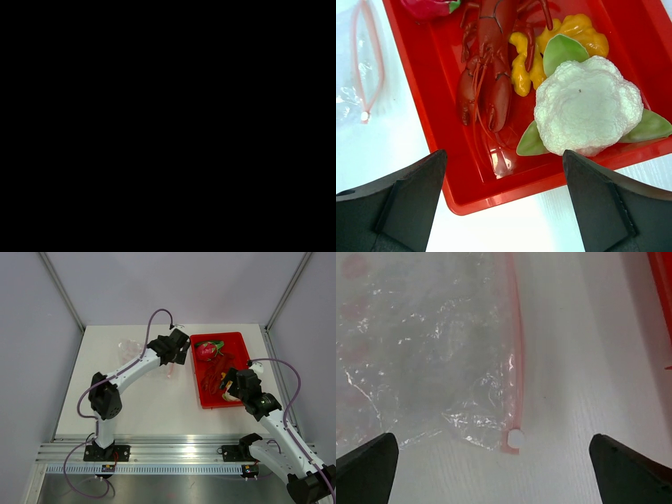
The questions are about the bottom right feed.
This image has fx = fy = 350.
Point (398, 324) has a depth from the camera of 32.8 centimetres.
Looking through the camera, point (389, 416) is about 33.1 centimetres away.
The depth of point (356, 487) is 10.3 centimetres.
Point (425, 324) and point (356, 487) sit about 23.9 centimetres from each other.
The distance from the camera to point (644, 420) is 30.3 centimetres.
